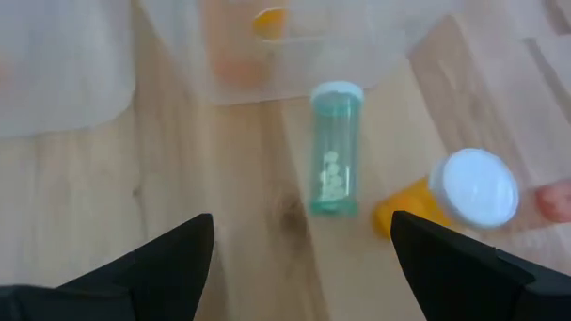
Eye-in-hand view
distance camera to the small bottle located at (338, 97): 161 mm
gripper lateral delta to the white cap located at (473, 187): 54 mm right
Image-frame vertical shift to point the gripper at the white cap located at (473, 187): up
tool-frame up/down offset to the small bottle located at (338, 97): 38 mm up
